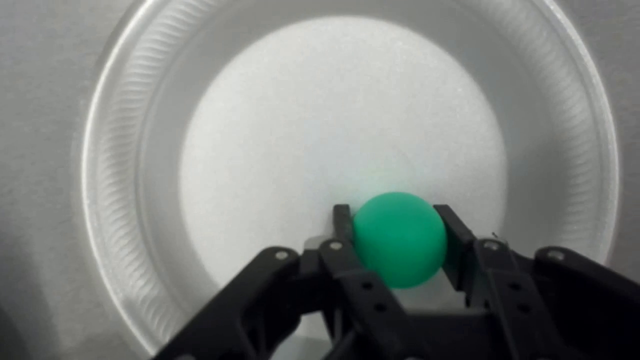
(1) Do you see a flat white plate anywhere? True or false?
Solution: True.
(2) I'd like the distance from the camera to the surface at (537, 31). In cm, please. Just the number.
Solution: 14.8
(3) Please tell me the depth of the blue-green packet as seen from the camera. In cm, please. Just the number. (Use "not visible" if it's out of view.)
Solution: not visible
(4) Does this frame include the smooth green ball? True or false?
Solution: True.
